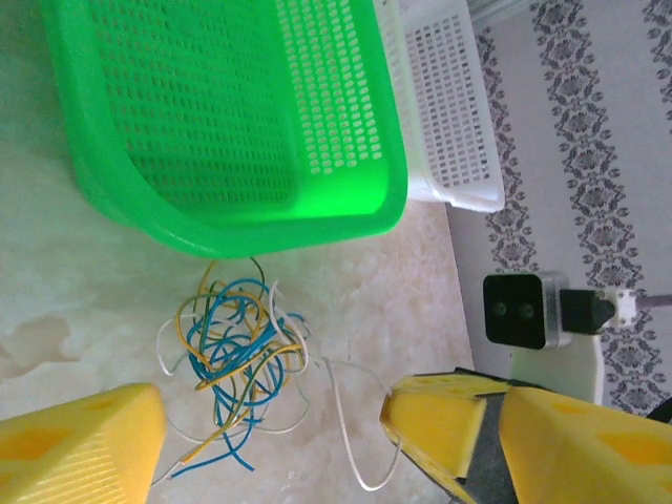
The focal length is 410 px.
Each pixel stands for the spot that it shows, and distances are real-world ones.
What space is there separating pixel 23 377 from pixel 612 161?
0.725 metres

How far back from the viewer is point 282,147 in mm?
375

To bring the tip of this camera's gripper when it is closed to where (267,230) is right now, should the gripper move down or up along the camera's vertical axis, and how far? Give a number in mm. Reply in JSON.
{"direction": "up", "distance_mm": 47}

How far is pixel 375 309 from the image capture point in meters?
0.460

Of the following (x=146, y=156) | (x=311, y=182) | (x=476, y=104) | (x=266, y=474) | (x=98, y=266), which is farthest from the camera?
(x=476, y=104)

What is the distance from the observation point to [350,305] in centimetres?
42.5

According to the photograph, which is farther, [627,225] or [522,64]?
[522,64]

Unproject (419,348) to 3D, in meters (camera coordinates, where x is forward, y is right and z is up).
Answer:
(0.525, 0.115, -0.118)

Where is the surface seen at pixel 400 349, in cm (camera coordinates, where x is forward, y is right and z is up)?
(48.7, 8.4, -11.0)

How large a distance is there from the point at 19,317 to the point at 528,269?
0.674 meters

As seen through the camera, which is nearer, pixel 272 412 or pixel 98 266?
pixel 98 266

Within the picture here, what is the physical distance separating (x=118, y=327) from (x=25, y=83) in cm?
14.4

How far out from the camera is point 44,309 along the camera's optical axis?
21.3cm

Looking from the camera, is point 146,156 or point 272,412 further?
point 272,412

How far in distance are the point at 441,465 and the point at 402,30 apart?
36.6 cm

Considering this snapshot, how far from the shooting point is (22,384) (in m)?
0.201

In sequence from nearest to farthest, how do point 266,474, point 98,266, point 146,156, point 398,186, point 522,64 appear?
point 98,266, point 146,156, point 266,474, point 398,186, point 522,64

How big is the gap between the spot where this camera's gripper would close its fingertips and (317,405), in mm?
284

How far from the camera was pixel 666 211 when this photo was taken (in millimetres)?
566

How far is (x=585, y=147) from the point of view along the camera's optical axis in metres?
0.624

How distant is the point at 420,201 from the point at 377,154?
10.33 inches

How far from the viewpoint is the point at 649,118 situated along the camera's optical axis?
57.6 cm

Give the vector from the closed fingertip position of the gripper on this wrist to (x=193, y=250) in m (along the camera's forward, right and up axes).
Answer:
(0.088, -0.060, 0.036)

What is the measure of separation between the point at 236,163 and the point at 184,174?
0.169 ft

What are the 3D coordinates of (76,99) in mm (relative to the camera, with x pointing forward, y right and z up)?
(151, -93, 58)

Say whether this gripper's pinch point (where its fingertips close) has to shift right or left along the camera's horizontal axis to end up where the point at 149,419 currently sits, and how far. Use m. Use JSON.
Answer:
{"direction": "left", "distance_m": 0.039}

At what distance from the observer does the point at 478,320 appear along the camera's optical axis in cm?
72.4
